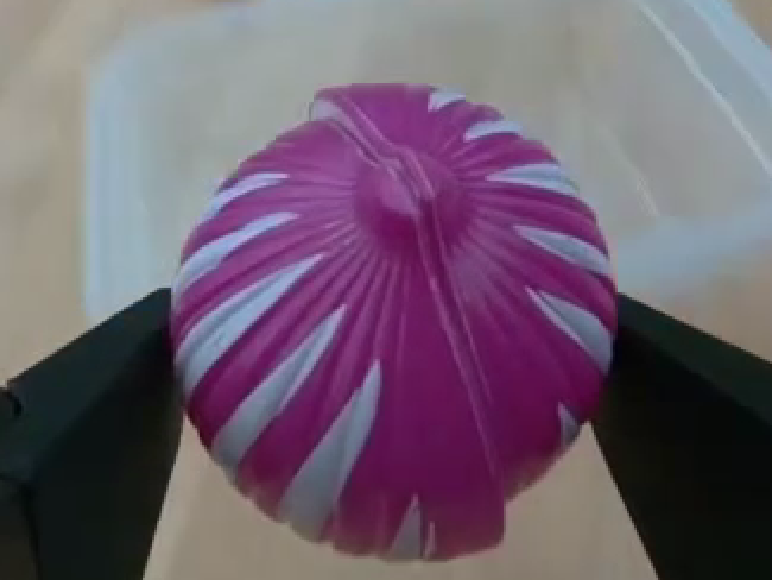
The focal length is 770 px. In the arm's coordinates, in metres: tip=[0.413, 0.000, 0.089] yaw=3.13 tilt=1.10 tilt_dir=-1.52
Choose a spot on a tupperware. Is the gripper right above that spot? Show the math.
Tupperware: pixel (694, 72)
Spot straight below the gripper: (390, 329)
Gap right in the picture ≈ 0.108 m
Gap up in the picture ≈ 0.149 m
Picture right, in the arm's axes = (cos(yaw), sin(yaw)) = (cos(3.13), sin(3.13)) = (-1.000, 0.012)
Picture up, in the arm's axes = (-sin(yaw), cos(yaw)) = (-0.012, -1.000)
Move = gap right × picture right + gap up × picture up = 0.108 × (-1.000, 0.012) + 0.149 × (-0.012, -1.000) = (-0.110, -0.148) m
New position = tip + move = (0.413, 0.000) + (-0.110, -0.148) = (0.303, -0.148) m
Distance to move = √((-0.110)² + (-0.148)²) = 0.184 m
Lined up (within 0.02 m)? 0.184 ≥ 0.02, so no
